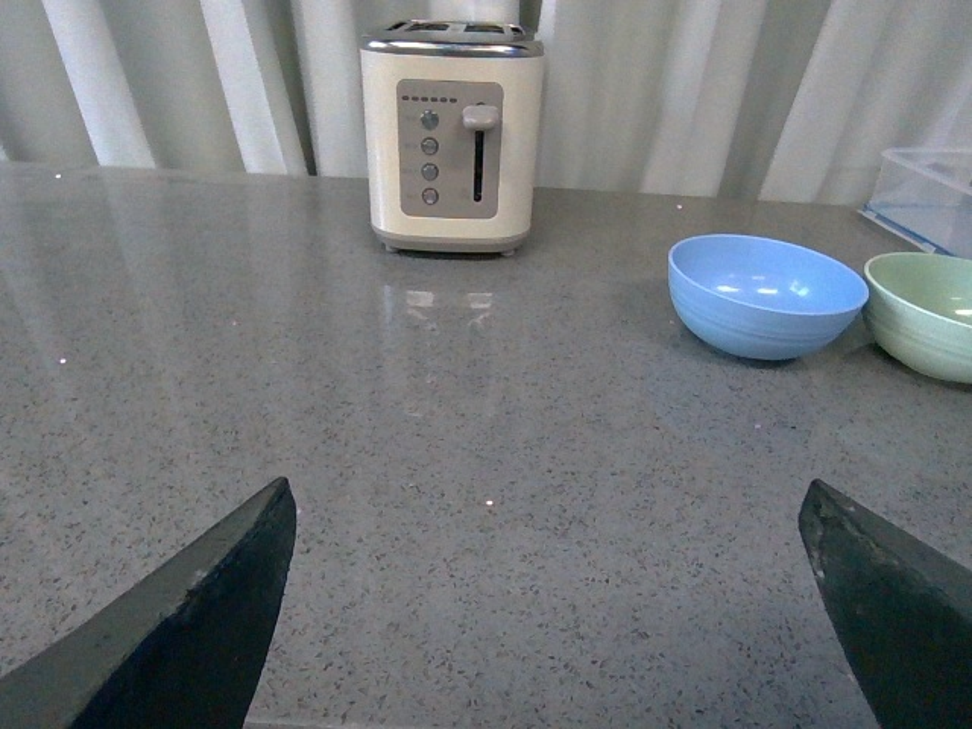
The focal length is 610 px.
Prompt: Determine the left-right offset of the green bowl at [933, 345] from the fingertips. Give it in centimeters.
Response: 28.1 cm to the right, roughly.

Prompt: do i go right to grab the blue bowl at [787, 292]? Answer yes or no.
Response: Yes

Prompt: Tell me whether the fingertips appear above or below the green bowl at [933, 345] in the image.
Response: The fingertips appear below the green bowl at [933, 345] in the image.

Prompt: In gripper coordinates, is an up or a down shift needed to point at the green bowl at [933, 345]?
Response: Shift down.

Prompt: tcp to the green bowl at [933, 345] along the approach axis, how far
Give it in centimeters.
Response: About 26.7 cm along the axis.

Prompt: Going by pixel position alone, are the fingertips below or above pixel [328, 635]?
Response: The fingertips appear above pixel [328, 635] in the frame.

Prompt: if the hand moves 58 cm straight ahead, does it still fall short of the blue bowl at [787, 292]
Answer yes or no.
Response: No

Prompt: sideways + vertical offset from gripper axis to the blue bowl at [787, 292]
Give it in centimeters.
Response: Move 22.2 cm to the right and 10.7 cm down.

